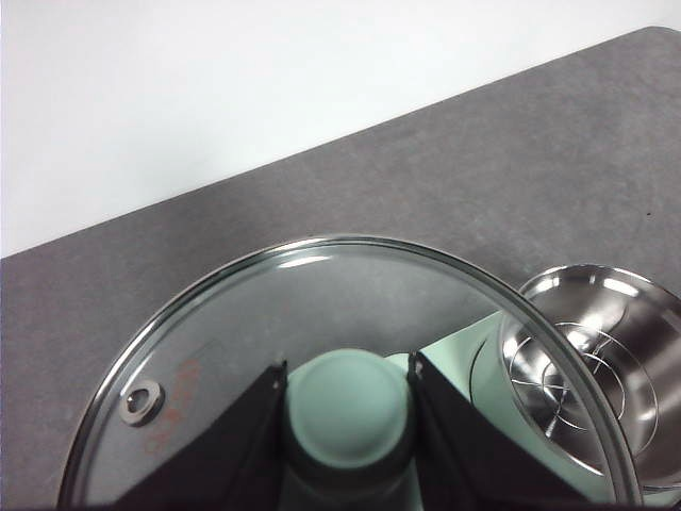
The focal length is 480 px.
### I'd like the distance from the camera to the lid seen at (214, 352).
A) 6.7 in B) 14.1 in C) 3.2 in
A

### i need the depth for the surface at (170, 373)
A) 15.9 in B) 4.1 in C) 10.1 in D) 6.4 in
D

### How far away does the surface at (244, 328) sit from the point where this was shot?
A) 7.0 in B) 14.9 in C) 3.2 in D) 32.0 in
A

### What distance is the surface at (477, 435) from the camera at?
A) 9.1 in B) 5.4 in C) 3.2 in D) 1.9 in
C

